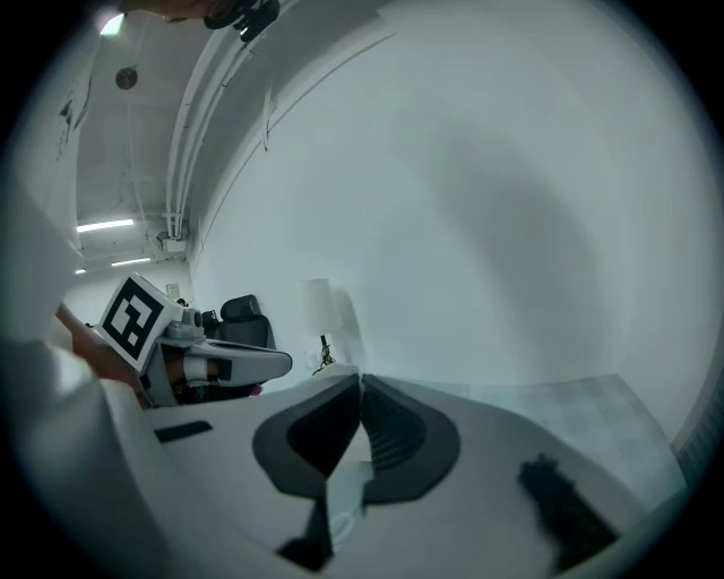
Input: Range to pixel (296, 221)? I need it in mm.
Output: About 713 mm.
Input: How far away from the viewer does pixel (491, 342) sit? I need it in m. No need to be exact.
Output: About 0.38 m.
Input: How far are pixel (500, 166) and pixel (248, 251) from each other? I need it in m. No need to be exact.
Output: Around 1.36 m, point to point.
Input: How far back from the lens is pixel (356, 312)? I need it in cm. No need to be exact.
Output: Depth: 61 cm.
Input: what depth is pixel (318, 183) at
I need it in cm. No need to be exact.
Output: About 61 cm.
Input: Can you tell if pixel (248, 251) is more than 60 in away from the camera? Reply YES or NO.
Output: NO
